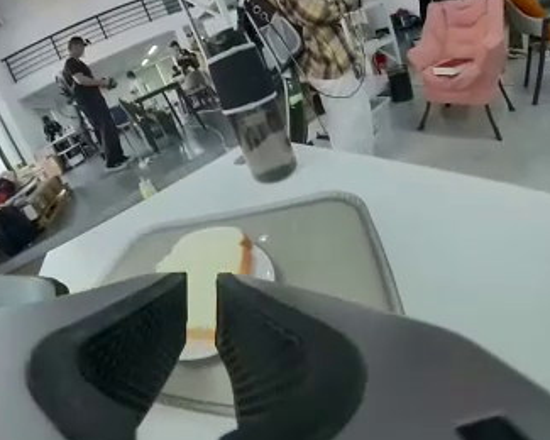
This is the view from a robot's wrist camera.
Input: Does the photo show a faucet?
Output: no
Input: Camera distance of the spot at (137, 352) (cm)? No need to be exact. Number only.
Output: 8
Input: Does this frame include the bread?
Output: yes
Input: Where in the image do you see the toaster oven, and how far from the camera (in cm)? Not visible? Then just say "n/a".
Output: n/a
